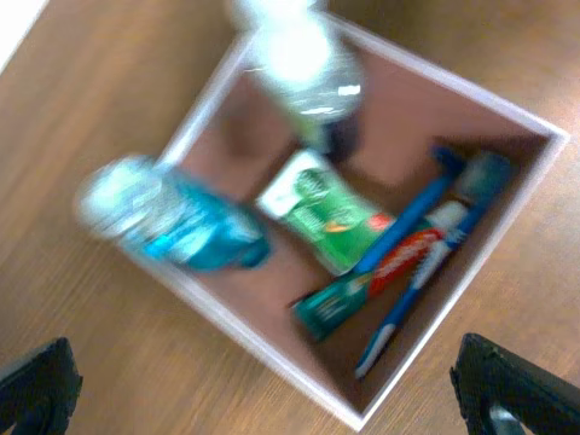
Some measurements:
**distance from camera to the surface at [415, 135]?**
Around 12.4 inches.

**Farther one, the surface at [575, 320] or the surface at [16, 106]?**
The surface at [16, 106] is further.

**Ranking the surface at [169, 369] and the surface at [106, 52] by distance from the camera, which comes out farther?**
It would be the surface at [106, 52].

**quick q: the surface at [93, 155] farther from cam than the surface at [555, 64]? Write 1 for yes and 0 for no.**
1

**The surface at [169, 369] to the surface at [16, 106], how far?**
The distance is about 12.6 inches.

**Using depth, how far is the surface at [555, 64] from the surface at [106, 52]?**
Around 15.6 inches, point to point.

